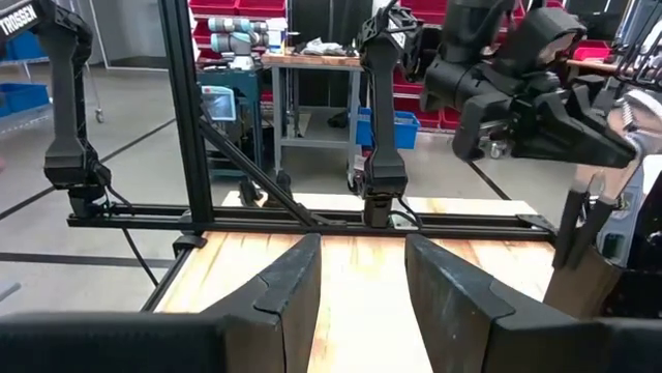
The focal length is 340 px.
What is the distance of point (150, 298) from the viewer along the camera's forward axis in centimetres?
51.9

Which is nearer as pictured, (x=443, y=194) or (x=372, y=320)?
(x=372, y=320)

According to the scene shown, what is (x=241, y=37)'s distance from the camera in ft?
7.642

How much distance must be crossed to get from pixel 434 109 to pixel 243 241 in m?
0.447

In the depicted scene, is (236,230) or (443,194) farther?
(443,194)

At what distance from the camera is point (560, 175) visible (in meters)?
3.181

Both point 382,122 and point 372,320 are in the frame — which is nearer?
point 372,320

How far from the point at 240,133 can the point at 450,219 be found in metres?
2.131

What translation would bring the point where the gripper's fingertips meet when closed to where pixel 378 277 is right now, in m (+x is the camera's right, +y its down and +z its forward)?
(0.070, 0.137, 0.477)

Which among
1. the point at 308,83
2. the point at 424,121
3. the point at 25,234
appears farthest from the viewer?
the point at 424,121

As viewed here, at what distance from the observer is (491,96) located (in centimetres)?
26.7

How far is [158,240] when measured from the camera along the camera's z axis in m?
1.968

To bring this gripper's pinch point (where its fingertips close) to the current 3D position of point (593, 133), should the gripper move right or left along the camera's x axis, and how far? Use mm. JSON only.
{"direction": "right", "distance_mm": 198}

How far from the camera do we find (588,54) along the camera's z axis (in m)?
3.628

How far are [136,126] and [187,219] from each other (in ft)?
12.801

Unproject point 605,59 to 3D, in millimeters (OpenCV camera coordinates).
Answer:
(2955, -1388, 3578)

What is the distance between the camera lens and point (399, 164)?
63.6cm

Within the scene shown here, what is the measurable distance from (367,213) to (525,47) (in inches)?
17.57

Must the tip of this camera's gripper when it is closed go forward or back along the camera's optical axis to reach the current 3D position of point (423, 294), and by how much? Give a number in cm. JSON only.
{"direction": "back", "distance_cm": 2.0}

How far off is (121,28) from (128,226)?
6033mm

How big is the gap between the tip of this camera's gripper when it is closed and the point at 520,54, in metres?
0.280

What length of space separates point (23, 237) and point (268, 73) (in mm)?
1915

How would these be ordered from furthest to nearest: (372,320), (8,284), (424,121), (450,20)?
1. (424,121)
2. (8,284)
3. (372,320)
4. (450,20)

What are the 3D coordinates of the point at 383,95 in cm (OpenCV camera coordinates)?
(9.5, -17.2, 62.2)

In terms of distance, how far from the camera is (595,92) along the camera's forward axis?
1.094ft

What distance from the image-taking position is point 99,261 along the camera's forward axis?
1823mm

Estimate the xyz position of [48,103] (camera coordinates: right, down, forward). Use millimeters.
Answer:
(-3075, -919, 3581)
